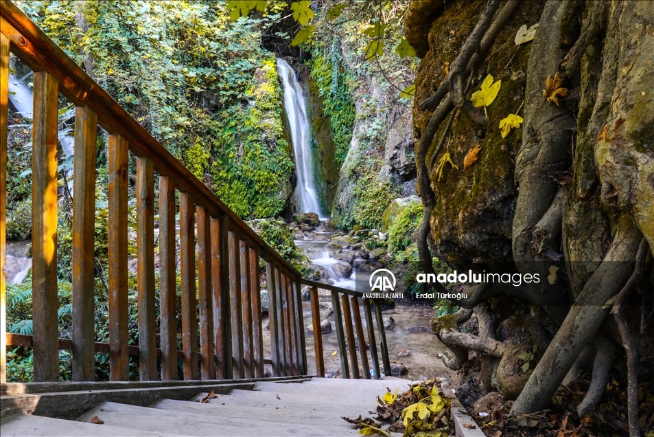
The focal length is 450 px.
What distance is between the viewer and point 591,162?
4.50 feet

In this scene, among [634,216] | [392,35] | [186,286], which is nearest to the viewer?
[634,216]

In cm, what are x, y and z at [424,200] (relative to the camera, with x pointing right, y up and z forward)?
(53, 10, 246)

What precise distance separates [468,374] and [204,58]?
12511 millimetres

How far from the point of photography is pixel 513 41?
77.3 inches

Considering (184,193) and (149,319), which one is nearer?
(149,319)

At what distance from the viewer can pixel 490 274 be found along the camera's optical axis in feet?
7.13

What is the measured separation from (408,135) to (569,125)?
9.69 metres

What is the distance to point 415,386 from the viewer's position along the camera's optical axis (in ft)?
6.07

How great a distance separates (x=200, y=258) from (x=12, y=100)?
9896 millimetres

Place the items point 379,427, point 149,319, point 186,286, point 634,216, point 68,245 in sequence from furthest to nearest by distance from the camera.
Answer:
point 68,245 > point 186,286 > point 149,319 > point 379,427 > point 634,216

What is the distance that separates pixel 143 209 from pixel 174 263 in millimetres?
333

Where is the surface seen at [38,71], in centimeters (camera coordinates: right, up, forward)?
(-82, 42, 128)

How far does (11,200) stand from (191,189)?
7.38 meters

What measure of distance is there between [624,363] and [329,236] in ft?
33.9

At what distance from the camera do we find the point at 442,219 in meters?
2.17

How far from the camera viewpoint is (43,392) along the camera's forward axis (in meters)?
1.12

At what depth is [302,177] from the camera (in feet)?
45.8

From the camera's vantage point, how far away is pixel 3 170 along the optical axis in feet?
3.66

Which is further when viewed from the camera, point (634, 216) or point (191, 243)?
point (191, 243)

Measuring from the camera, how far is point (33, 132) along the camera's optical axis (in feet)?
4.14

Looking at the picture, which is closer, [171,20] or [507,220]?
[507,220]

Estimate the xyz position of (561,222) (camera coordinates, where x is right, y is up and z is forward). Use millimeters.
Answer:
(826, -13, 1588)
